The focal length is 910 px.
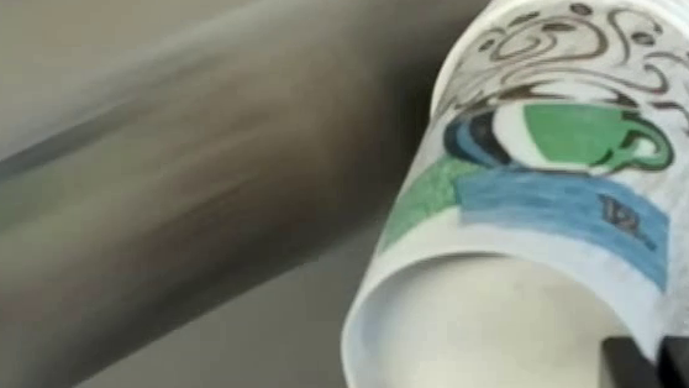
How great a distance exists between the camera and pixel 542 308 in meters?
0.161

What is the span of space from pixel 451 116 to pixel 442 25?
18.4cm

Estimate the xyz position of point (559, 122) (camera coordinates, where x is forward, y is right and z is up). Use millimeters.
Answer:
(188, 45, 15)

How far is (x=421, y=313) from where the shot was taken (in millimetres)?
172

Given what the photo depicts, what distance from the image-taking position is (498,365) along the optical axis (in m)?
0.172

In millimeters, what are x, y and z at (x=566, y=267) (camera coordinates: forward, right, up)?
(153, 38, -13)

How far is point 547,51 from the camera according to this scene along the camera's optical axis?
8.48 inches

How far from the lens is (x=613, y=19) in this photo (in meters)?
0.226

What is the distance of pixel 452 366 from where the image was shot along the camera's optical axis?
0.577 feet

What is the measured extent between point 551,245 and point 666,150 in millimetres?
52

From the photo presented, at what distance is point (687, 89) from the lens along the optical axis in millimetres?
211

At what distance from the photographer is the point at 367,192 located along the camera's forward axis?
352 mm

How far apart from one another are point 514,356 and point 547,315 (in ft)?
0.041

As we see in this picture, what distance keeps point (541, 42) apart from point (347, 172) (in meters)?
0.138

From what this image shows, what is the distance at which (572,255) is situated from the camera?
15.5 centimetres

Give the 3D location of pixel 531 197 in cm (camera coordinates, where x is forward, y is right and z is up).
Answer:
(16.8, 3.5, 0.0)
